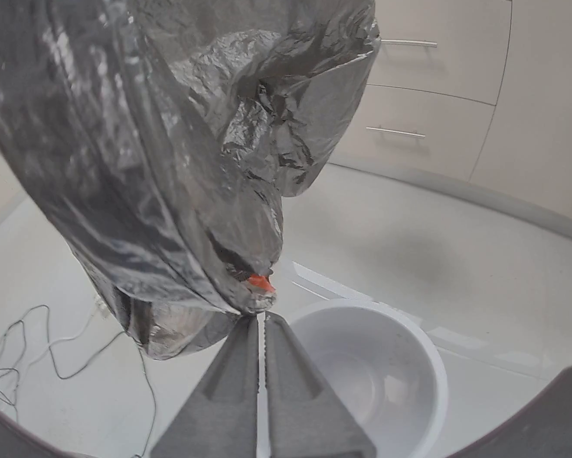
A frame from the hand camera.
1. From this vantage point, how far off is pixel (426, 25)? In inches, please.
11.8
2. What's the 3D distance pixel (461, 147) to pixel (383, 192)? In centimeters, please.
27.7
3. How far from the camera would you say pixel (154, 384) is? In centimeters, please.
43.7
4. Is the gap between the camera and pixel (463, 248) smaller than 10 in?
no
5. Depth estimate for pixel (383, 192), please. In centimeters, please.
69.6
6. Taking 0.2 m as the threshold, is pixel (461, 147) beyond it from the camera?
yes
